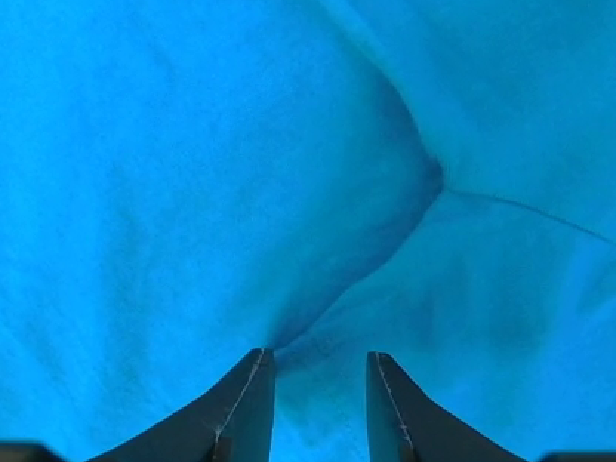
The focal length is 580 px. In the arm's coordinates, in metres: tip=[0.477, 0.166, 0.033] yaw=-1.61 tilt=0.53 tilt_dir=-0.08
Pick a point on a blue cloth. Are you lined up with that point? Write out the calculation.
Blue cloth: pixel (501, 165)
Where the gripper would land: (316, 342)
Error right in the image ≈ 0.045 m
Error up in the image ≈ 0.049 m
Image right, in the arm's axes = (cos(yaw), sin(yaw)) = (cos(-1.61), sin(-1.61)) = (-0.039, -0.999)
Image up, in the arm's axes = (-sin(yaw), cos(yaw)) = (0.999, -0.039)
Move = error right × image right + error up × image up = 0.045 × (-0.039, -0.999) + 0.049 × (0.999, -0.039) = (0.047, -0.047) m
Goal = tip + move = (0.477, 0.166) + (0.047, -0.047) = (0.524, 0.119) m
Distance to move = √(0.047² + (-0.047)²) = 0.066 m
Lined up (within 0.02 m)? 0.066 ≥ 0.02, so no
